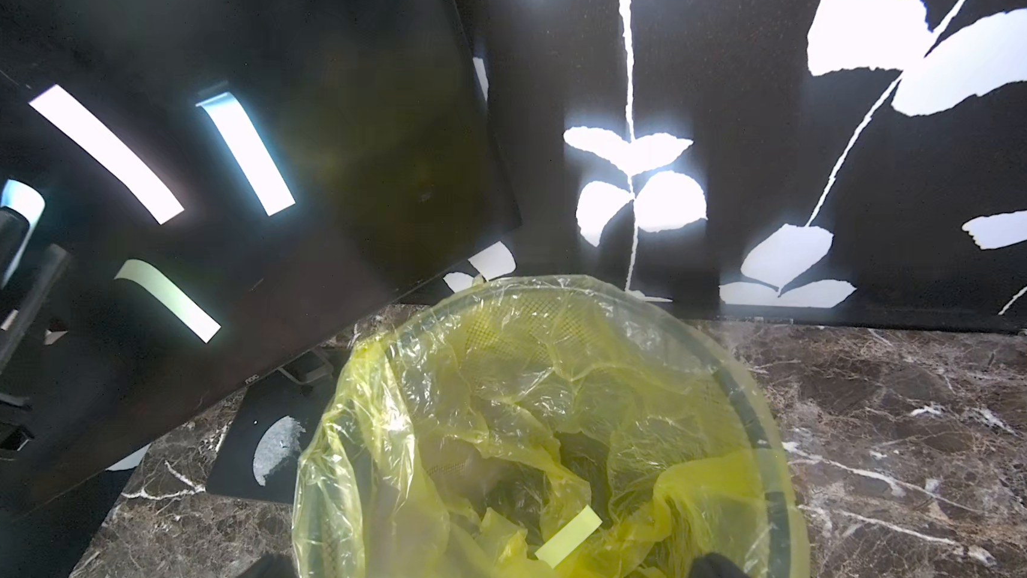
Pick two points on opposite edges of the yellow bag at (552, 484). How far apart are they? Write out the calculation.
Real size ~ 24.0 cm
Edges: (297, 484), (789, 484)
Size in pixels = 789 - 297 = 492 px
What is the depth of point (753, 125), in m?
0.359
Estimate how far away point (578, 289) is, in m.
0.252
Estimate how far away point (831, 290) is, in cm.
48.5
